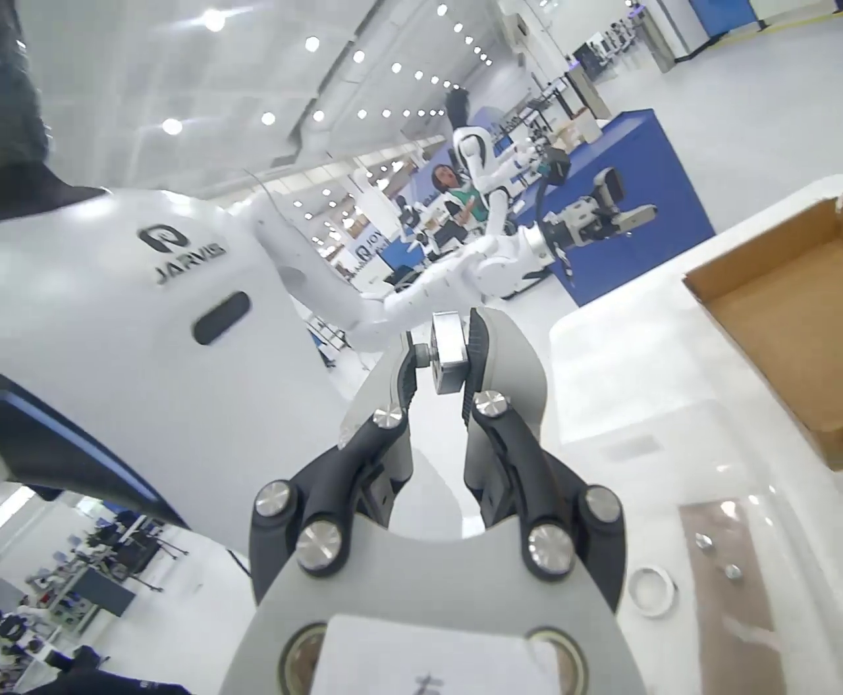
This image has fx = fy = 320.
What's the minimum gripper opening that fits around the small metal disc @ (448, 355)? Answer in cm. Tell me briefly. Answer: Close to 1.3 centimetres.
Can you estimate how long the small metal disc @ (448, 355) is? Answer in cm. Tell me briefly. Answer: Best guess, 3.3 centimetres.
